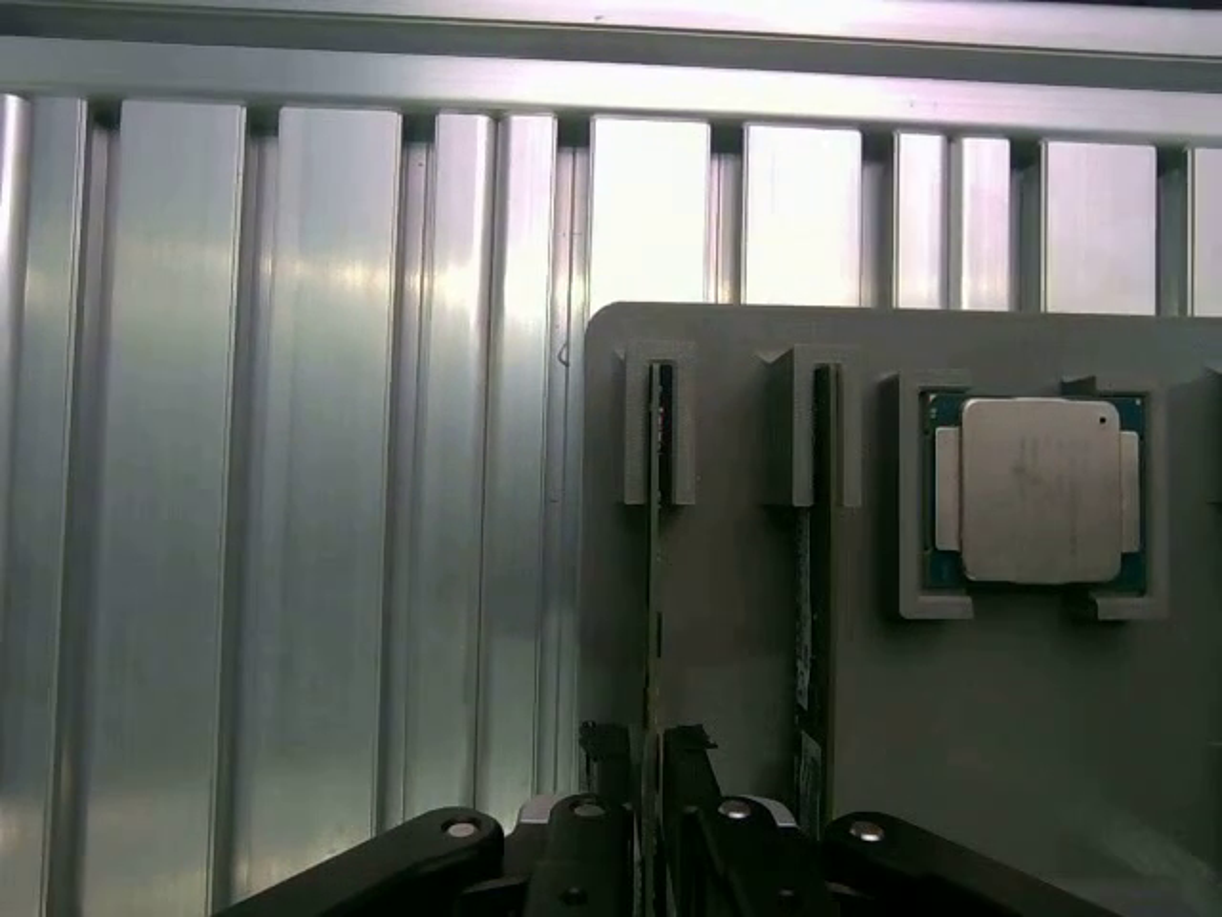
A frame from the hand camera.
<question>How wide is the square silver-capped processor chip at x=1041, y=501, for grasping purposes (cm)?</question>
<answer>~3.8 cm.</answer>
